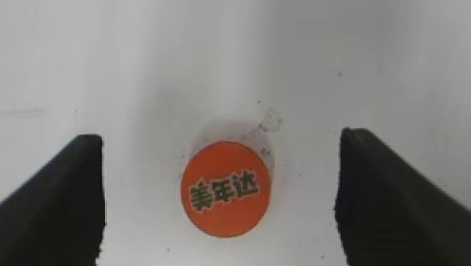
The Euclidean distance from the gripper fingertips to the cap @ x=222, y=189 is 0.034 metres.
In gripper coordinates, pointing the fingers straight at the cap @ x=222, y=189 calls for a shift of 0.001 metres to the right and 0.024 metres down.
